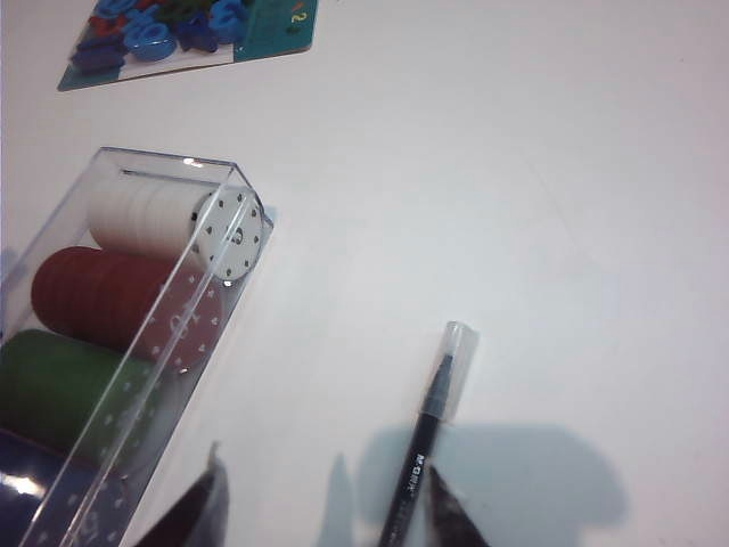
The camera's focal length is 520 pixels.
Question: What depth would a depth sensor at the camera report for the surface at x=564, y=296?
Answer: 19.8 cm

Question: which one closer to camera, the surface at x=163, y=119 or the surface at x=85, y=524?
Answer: The surface at x=85, y=524

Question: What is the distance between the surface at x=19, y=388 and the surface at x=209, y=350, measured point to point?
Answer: 6.6 cm

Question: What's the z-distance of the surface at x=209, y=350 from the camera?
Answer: 21.7 cm

